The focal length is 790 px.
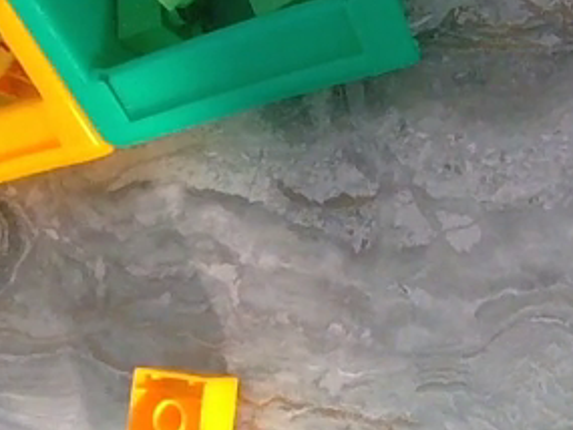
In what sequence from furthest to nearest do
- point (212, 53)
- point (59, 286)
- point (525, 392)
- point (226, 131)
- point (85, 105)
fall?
point (59, 286) > point (226, 131) > point (85, 105) > point (212, 53) > point (525, 392)

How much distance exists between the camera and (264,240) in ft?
0.954

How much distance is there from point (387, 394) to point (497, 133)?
9.3cm

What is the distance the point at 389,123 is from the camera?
10.74 inches

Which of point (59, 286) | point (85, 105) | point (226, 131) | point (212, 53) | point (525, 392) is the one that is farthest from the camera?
point (59, 286)

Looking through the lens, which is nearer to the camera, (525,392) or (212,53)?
(525,392)

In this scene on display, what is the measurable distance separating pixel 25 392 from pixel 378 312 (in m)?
0.162

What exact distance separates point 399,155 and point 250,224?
0.063 metres

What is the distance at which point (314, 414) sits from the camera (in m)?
0.270

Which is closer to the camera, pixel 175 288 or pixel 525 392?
pixel 525 392

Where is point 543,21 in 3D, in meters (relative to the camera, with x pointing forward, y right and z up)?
(0.251, 0.085, 0.064)

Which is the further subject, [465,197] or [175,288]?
[175,288]

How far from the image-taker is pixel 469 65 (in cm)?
26.1

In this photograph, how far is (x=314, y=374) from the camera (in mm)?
272

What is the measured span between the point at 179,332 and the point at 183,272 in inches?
0.90

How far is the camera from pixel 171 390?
276 millimetres

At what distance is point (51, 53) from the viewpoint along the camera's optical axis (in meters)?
0.270

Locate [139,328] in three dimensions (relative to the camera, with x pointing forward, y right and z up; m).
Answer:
(0.312, -0.057, -0.044)

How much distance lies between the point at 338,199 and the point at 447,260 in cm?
4.6

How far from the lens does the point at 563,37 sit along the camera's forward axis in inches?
9.71

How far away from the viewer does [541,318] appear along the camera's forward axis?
0.237 metres

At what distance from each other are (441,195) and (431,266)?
0.024 metres

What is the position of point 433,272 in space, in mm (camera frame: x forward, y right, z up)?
(256, 49, -19)
